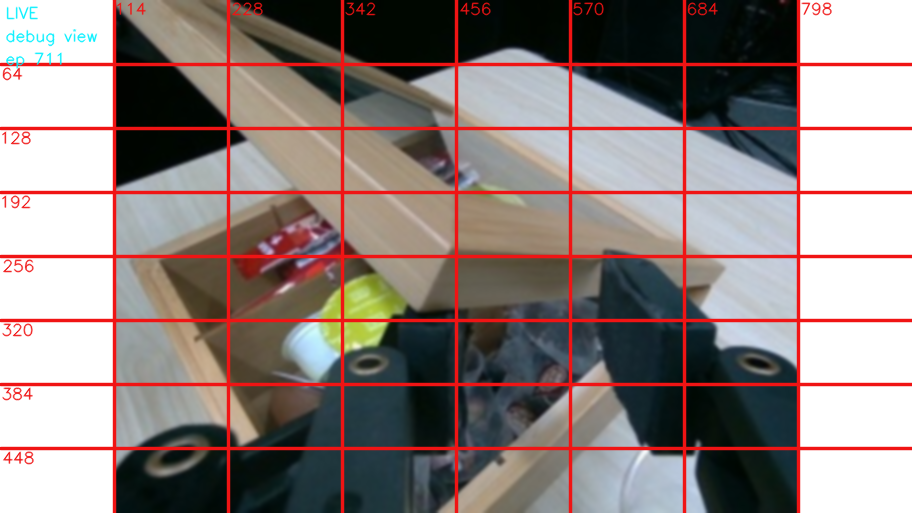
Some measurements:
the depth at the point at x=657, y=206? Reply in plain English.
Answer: About 40.1 centimetres from the camera.
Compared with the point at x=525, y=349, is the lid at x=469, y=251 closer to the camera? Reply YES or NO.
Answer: YES
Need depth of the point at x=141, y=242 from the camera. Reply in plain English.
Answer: Roughly 39.2 centimetres from the viewpoint.
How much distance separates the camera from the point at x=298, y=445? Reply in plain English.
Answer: 6.5 centimetres from the camera.
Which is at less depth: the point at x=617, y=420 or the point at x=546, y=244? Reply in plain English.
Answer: The point at x=546, y=244, by the look of it.
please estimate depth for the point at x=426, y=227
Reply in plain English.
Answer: Depth: 7.9 centimetres.
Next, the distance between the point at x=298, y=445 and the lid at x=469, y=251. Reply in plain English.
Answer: It's about 3.8 centimetres.
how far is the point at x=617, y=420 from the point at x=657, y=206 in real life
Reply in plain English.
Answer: Roughly 21.0 centimetres.
